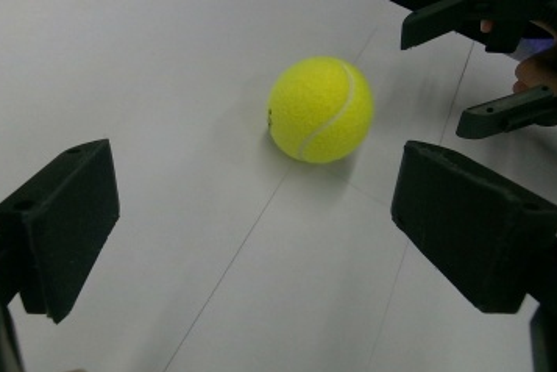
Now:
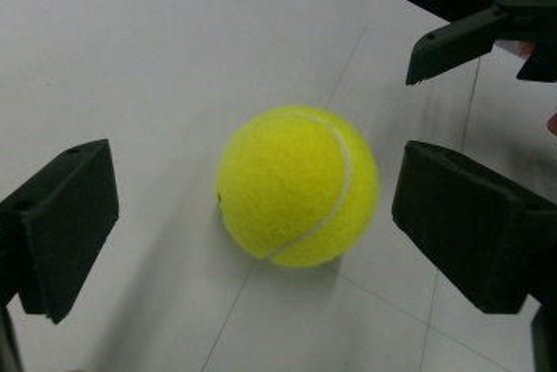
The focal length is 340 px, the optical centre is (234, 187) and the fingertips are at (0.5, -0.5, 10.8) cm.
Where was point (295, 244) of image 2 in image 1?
[318, 133]
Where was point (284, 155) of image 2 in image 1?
[312, 77]
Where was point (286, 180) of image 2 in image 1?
[313, 90]
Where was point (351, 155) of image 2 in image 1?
[354, 79]
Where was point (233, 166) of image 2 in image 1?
[280, 87]
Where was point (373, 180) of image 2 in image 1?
[368, 96]
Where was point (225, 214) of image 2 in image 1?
[273, 122]
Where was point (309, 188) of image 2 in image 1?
[327, 94]
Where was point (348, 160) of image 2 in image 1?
[352, 81]
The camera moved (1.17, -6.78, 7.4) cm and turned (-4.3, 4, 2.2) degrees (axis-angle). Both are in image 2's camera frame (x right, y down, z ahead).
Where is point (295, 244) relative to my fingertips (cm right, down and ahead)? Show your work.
In image 1: (318, 133)
Lens distortion: small
Without the rotation = (318, 133) rotated by (4.3, -4, -2.2) degrees = (292, 105)
Disparity in y = 105 - 244 = -139 px
Pixels from centre = 105 - 187 = -82 px
Depth = (focal length * move down - pixels from centre * move ahead) / disparity = (340 * (-6.78) - (-82) * 7.4) / (-139) = (-2305.2 - (-606.8)) / (-139) = -1698.4 / (-139) = 12.2 cm
Right of the camera = (x - centre x) * depth / focal length = (295 - 234) * 12.2 / 340 = 2.2 cm
Down from the camera = (y - centre y) * depth / focal length = (244 - 187) * 12.2 / 340 = 2.0 cm
Offset = (right, down, depth) - fingertips = (2.2, 2.0, 12.2) - (0.5, -0.5, 10.8) = (1.7, 2.5, 1.4) cm
If I closed now, would that point be between the fingertips? no
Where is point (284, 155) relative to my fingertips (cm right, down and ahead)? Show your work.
In image 1: (312, 77)
Lens distortion: small
Without the rotation = (312, 77) rotated by (4.3, -4, -2.2) degrees = (284, 47)
Disparity in y = 47 - 155 = -108 px
Pixels from centre = 47 - 187 = -140 px
Depth = (focal length * move down - pixels from centre * move ahead) / disparity = (340 * (-6.78) - (-140) * 7.4) / (-108) = (-2305.2 - (-1036)) / (-108) = -1269.2 / (-108) = 11.8 cm
Right of the camera = (x - centre x) * depth / focal length = (284 - 234) * 11.8 / 340 = 1.7 cm
Down from the camera = (y - centre y) * depth / focal length = (155 - 187) * 11.8 / 340 = -1.1 cm
Offset = (right, down, depth) - fingertips = (1.7, -1.1, 11.8) - (0.5, -0.5, 10.8) = (1.2, -0.6, 1.0) cm
If I closed now, would that point be between the fingertips? maybe
